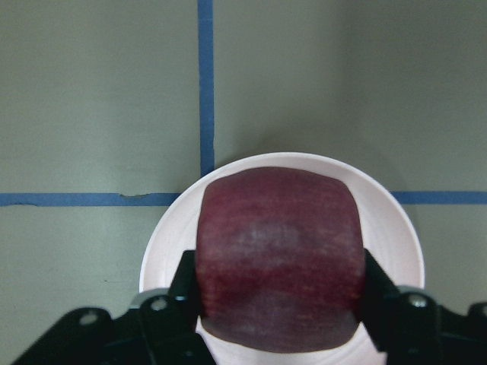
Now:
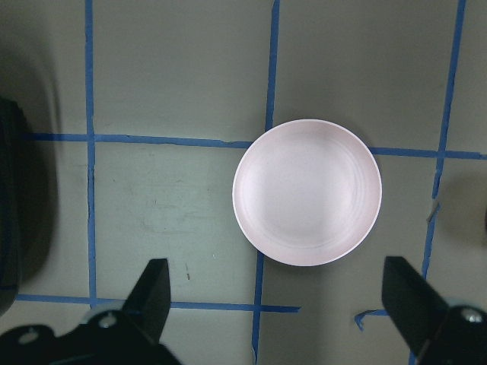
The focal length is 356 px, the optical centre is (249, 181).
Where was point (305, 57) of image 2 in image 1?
[268, 26]
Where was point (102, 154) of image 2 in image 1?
out of view
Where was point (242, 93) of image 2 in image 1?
[150, 104]
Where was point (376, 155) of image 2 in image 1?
[408, 205]
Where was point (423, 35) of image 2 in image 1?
out of view
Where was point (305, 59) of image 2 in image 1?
[269, 30]
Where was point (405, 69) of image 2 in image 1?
[465, 41]
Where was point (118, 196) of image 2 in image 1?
out of view
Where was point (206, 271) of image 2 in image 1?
out of view
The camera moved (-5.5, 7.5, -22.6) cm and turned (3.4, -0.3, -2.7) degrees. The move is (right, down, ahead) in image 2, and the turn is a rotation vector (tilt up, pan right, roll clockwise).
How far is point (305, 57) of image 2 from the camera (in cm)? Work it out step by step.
Match in image 1: (268, 26)
Lens distortion: small
Without the rotation = (268, 26) rotated by (-3.4, 0.3, 2.7) degrees = (276, 52)
Shift in x = 276 - 305 = -29 px
Pixels from centre = 276 - 249 = 27 px
Depth = (focal length * move right - pixels from centre * move ahead) / shift = (356 * (-5.5) - 27 * (-22.6)) / (-29) = (-1958 - (-610.2)) / (-29) = -1347.8 / (-29) = 46.5 cm
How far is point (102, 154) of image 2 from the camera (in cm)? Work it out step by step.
Match in image 1: out of view, so can't triangulate
Estimated depth: about 48.1 cm
